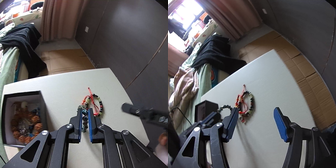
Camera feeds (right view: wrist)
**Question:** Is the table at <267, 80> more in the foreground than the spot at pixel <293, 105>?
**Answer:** no

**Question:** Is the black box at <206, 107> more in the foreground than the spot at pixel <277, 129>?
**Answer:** no

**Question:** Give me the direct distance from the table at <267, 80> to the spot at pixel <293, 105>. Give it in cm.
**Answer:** They're about 9.7 centimeters apart.

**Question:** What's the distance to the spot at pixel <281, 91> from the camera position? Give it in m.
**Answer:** Looks like 0.183 meters.

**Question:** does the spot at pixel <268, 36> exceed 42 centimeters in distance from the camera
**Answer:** yes

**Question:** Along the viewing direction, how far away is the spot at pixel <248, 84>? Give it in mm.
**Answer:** That's 243 millimeters.

